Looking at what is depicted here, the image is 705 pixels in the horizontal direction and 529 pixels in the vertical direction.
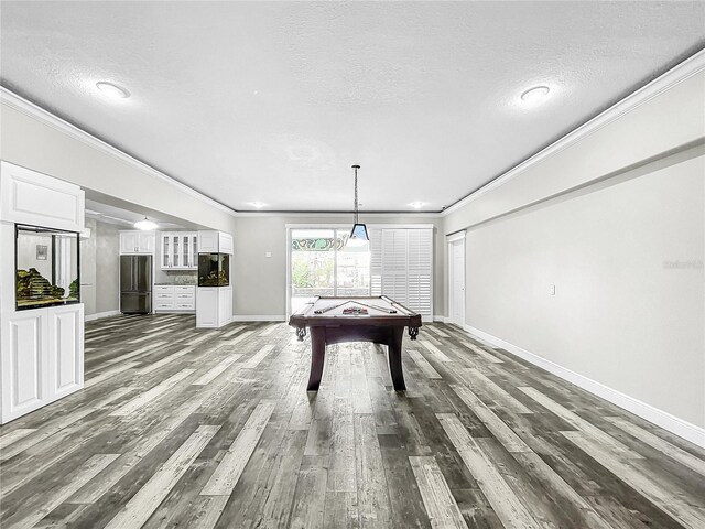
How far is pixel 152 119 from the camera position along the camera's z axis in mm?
3363

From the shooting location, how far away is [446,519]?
68.6 inches

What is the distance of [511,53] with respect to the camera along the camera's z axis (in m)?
2.33

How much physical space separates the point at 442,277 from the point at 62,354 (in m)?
7.16

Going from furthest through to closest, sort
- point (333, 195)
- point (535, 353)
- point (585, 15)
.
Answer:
point (333, 195) > point (535, 353) > point (585, 15)

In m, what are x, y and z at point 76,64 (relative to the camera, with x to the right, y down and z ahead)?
(-1.89, -1.37, 2.47)

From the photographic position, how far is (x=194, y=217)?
21.0ft

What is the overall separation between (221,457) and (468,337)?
515 cm

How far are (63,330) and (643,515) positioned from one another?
4.56 m

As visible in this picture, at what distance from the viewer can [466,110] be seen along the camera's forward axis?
318 cm

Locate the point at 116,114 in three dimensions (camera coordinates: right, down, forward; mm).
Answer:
(-2128, -1354, 3252)

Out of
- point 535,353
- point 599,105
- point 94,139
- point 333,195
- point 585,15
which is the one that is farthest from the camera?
point 333,195

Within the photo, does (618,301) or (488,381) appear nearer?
(618,301)

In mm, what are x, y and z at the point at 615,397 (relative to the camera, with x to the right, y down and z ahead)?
(2401, 1213, 3301)

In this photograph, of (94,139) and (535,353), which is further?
(535,353)

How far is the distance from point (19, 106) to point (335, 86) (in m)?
2.55

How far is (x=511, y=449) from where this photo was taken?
2.45 meters

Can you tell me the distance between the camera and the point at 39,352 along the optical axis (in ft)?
10.4

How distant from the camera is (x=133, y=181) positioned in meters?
4.58

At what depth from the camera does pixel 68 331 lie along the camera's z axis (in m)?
3.53

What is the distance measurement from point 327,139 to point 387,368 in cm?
279

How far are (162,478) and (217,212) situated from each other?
20.1 ft

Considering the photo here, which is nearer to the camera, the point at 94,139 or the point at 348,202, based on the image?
the point at 94,139
